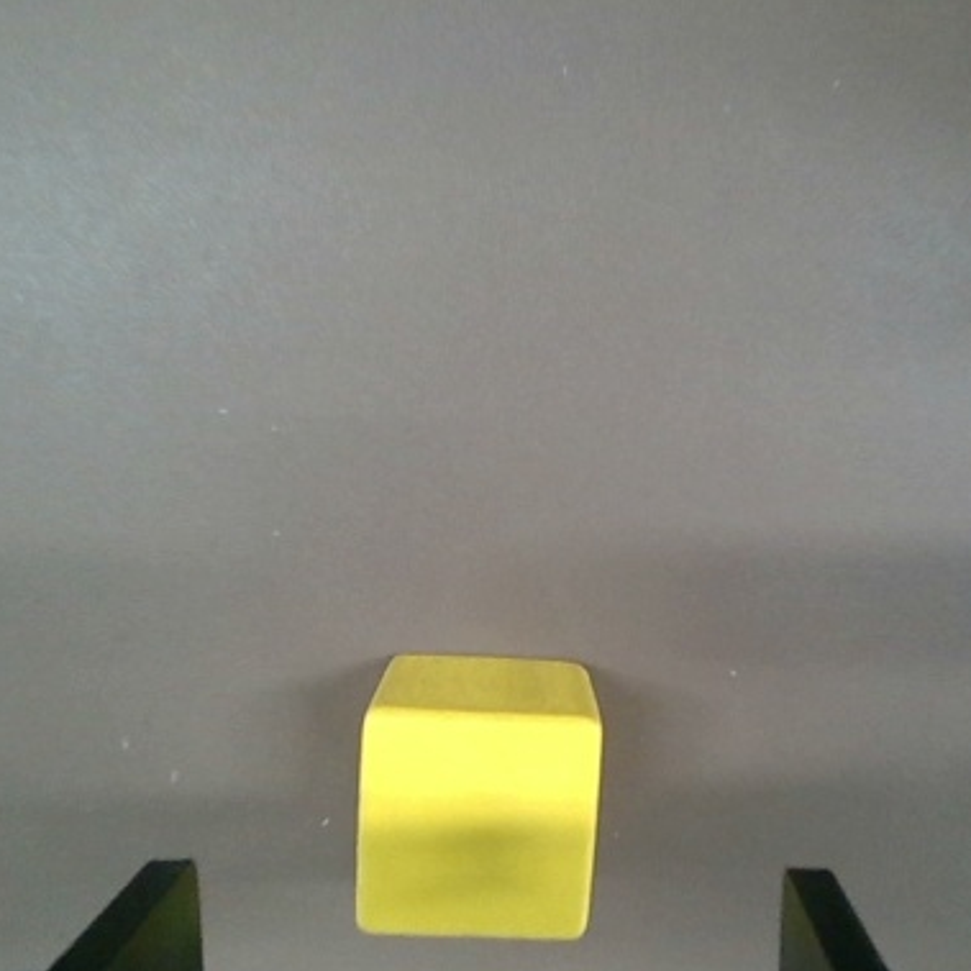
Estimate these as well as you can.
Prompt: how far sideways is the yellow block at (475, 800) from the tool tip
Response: left: 0.007 meters

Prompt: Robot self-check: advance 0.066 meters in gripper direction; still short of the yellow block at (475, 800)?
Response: no

